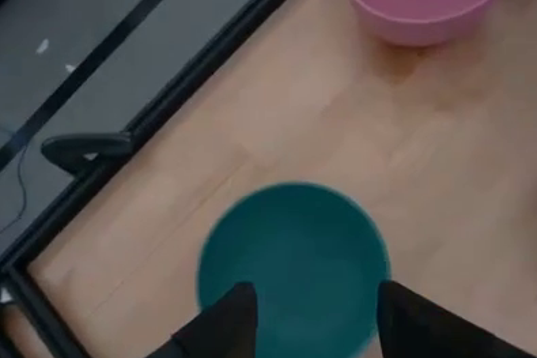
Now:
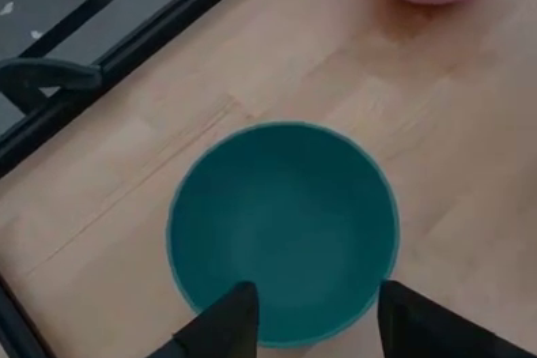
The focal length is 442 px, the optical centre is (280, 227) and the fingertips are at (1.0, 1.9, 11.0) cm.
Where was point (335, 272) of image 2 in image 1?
[341, 309]
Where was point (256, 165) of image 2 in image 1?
[268, 219]
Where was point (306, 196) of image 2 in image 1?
[314, 241]
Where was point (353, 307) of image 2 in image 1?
[358, 339]
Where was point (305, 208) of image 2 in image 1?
[313, 251]
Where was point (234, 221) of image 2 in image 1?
[253, 266]
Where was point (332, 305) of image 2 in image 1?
[338, 341]
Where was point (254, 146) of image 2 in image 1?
[265, 204]
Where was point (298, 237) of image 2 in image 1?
[309, 277]
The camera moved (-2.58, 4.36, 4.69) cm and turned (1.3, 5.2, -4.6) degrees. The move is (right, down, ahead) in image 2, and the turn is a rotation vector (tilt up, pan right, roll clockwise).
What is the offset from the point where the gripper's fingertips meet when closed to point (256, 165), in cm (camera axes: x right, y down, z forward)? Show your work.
In image 1: (268, 219)
Lens distortion: small
With the camera's turn undone = (268, 219) rotated by (-1.3, -5.2, 4.6) degrees = (228, 226)
Shift in y = 226 − 165 = 61 px
Pixels from centre = 226 − 227 = -1 px
Depth = (focal length × move down − pixels from centre × move ahead) ÷ shift = (442 × 4.36 − (-1) × 4.69) ÷ 61 = (1927.12 − (-4.69)) ÷ 61 = 1931.81 ÷ 61 = 31.7 cm
Right of the camera = (x − centre x) × depth ÷ focal length = (256 − 280) × 31.7 ÷ 442 = -1.7 cm
Down from the camera = (y − centre y) × depth ÷ focal length = (165 − 227) × 31.7 ÷ 442 = -4.4 cm
From the fingertips = (right, down, depth) − fingertips = (-1.7, -4.4, 31.7) − (1.0, 1.9, 11.0) = (-2.7, -6.3, 20.7) cm
Would the fingertips close on that exact spot? no
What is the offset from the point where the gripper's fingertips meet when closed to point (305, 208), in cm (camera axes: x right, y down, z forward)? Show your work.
In image 1: (313, 251)
Lens distortion: small
With the camera's turn undone = (313, 251) rotated by (-1.3, -5.2, 4.6) degrees = (270, 262)
Shift in y = 262 − 208 = 54 px
Pixels from centre = 262 − 227 = 35 px
Depth = (focal length × move down − pixels from centre × move ahead) ÷ shift = (442 × 4.36 − 35 × 4.69) ÷ 54 = (1927.12 − 164.15) ÷ 54 = 1762.97 ÷ 54 = 32.6 cm
Right of the camera = (x − centre x) × depth ÷ focal length = (305 − 280) × 32.6 ÷ 442 = 1.8 cm
Down from the camera = (y − centre y) × depth ÷ focal length = (208 − 227) × 32.6 ÷ 442 = -1.4 cm
From the fingertips = (right, down, depth) − fingertips = (1.8, -1.4, 32.6) − (1.0, 1.9, 11.0) = (0.8, -3.3, 21.6) cm
Would the fingertips close on that exact spot? no
